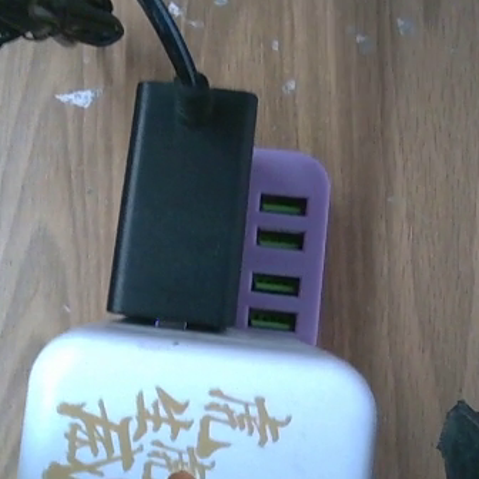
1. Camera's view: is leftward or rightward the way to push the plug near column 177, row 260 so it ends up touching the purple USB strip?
rightward
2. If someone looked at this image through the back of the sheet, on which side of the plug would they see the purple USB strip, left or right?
left
